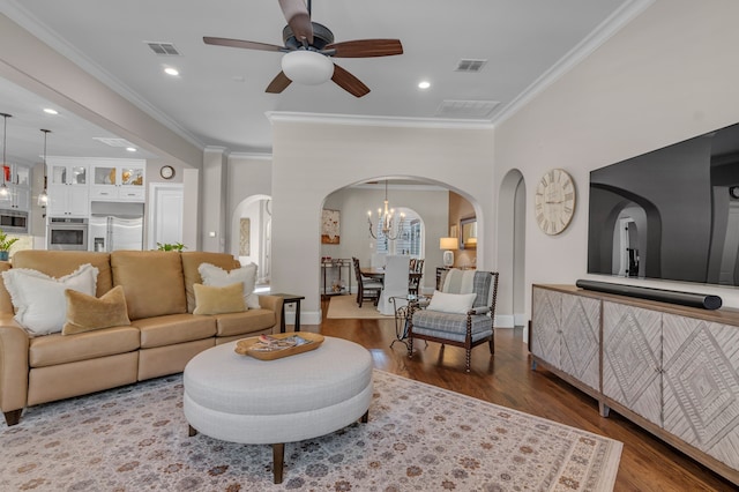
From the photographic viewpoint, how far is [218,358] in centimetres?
225

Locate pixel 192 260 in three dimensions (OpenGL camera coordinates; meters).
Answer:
(-1.99, -0.16, -3.98)

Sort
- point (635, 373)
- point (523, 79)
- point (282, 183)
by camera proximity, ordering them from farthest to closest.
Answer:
point (282, 183) → point (523, 79) → point (635, 373)

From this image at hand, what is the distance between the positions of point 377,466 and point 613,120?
3.32 m

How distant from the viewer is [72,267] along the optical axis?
123 inches

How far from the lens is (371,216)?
9609 mm

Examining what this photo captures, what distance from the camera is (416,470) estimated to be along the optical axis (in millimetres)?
1887

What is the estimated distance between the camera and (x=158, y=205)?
24.4 feet

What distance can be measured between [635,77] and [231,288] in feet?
13.5

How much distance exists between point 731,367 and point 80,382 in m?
4.00

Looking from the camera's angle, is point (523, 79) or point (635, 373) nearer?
point (635, 373)

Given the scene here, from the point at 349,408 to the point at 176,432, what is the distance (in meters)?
1.15

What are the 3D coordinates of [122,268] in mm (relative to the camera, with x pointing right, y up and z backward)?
(-2399, -219, -3455)

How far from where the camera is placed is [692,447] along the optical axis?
6.14 feet

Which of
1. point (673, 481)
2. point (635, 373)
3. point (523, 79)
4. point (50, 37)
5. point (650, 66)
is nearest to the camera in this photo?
point (673, 481)

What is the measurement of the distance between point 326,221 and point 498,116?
202 inches

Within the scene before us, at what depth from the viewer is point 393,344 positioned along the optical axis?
14.4 feet

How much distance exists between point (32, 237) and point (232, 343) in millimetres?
7681

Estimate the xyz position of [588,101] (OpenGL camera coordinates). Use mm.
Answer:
(2121, 1405, -3441)

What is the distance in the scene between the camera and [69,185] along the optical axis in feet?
23.8

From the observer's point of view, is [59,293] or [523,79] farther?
[523,79]

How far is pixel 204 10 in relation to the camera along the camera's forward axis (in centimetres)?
302

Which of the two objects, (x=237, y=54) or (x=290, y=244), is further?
(x=290, y=244)
